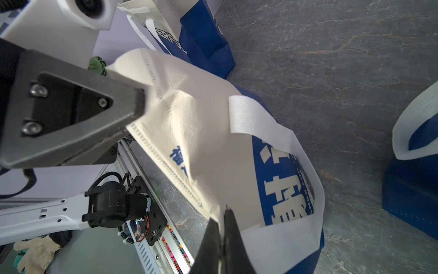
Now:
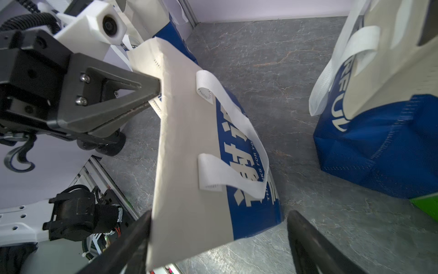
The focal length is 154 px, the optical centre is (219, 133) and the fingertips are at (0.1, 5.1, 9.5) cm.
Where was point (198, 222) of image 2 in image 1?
out of view
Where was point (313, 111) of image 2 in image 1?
[398, 149]
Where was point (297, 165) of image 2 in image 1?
[348, 195]
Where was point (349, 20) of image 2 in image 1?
out of view
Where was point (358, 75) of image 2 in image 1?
out of view
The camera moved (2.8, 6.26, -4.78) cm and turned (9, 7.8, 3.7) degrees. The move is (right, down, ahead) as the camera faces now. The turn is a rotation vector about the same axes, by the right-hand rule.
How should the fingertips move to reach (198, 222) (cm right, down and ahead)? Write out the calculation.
In image 1: out of view, so can't triangulate
Depth by eye ≈ 10.1 cm
Right of the camera ≈ -1.4 cm
Down from the camera ≈ 5.5 cm
From the fingertips = (right, down, depth) - fingertips = (-1.4, 5.5, 10.1) - (0.1, 5.1, 9.5) = (-1.5, 0.4, 0.6) cm
Between the fingers? yes
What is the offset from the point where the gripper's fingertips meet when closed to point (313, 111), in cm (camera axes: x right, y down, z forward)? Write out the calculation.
In image 1: (398, 149)
Lens distortion: small
With the camera's turn undone = (398, 149) rotated by (-9, -7.8, -3.7) degrees = (360, 160)
Disparity in y = 160 - 111 = 49 px
Pixels from centre = 160 - 133 = 27 px
Depth = (focal length * move down - pixels from centre * move ahead) / disparity = (154 * 6.26 - 27 * (-4.78)) / 49 = (964.04 - (-129.06)) / 49 = 1093.1 / 49 = 22.3 cm
Right of the camera ≈ 13.5 cm
Down from the camera ≈ -3.0 cm
From the fingertips = (right, down, depth) - fingertips = (13.5, -3.0, 22.3) - (0.1, 5.1, 9.5) = (13.4, -8.1, 12.8) cm
Between the fingers? no
